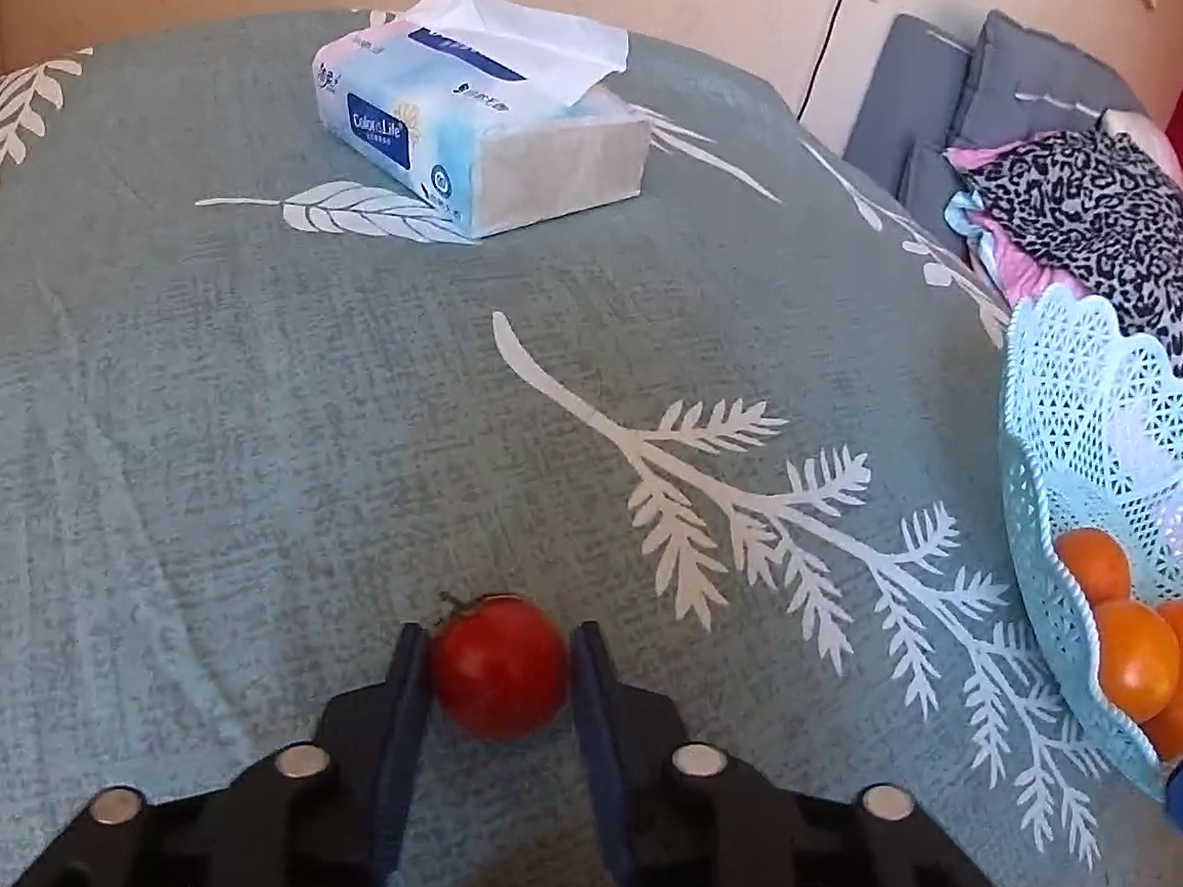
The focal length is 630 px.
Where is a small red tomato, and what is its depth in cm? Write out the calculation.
Position in the image: (497, 653)
Edge pixels: (487, 595), (510, 738)
Span in pixels = √((510 − 487)² + (738 − 595)²) = 145 px
True span ≈ 2.8 cm
Depth = focal length × true span / span in pixels = 630 × 2.8 / 145 = 12.2 cm
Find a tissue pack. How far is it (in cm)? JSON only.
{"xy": [452, 122], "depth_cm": 18.5}
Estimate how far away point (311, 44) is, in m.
0.284
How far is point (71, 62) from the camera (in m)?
0.248
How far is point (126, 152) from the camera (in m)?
0.221
